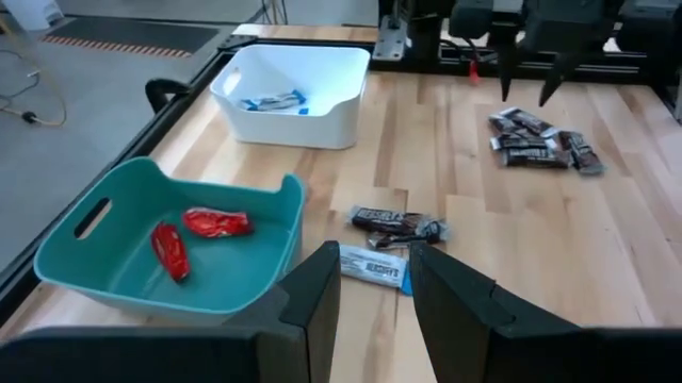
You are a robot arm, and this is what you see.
<question>Scanning the gripper left-to-right across the camera view, does it line up with the red candy bar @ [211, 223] before or after crossing where it is now?</question>
<answer>before</answer>
<question>Looking at this photo's reflection in a mirror, which side of the picture is the teal basket @ [104, 265] on, left or right?</question>
<answer>right</answer>
<question>Which side of the red candy bar do I put my fingers on to slide it closer to the gripper, left or right, in the camera view?</question>
<answer>left</answer>
